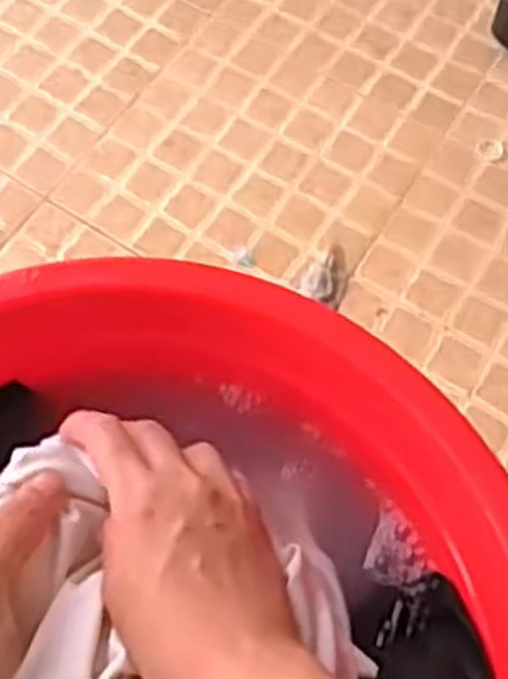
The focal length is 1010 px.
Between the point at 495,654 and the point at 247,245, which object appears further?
the point at 247,245

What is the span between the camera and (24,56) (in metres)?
1.09

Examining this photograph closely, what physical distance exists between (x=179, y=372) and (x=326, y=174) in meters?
0.53

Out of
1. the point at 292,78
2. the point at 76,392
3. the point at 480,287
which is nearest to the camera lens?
the point at 76,392

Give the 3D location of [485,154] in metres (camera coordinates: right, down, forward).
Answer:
(0.244, -0.196, 1.066)

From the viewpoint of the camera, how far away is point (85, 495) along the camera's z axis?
498 mm

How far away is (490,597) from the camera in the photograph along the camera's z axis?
49.1 centimetres

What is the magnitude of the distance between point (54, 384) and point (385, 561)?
19.6 centimetres

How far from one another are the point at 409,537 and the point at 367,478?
0.04 meters

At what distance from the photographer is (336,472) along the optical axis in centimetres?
55.7

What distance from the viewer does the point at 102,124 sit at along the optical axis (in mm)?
1061

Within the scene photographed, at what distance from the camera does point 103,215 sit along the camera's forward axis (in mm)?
1021

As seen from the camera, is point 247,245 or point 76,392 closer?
point 76,392

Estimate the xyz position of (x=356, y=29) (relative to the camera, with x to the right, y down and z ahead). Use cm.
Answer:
(11.9, -35.4, 113.1)

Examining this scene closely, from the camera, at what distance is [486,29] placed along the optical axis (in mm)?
1131

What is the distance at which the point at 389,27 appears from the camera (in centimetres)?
113.1

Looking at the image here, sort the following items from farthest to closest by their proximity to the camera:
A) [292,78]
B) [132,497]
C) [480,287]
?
1. [292,78]
2. [480,287]
3. [132,497]

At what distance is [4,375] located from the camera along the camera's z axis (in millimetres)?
545

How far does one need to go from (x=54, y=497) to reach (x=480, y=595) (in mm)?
202

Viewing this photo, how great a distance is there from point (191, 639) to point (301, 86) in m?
0.79

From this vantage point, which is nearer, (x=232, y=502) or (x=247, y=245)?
(x=232, y=502)

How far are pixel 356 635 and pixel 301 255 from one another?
53.1 centimetres

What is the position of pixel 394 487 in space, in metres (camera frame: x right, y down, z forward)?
(0.071, 0.074, 0.541)
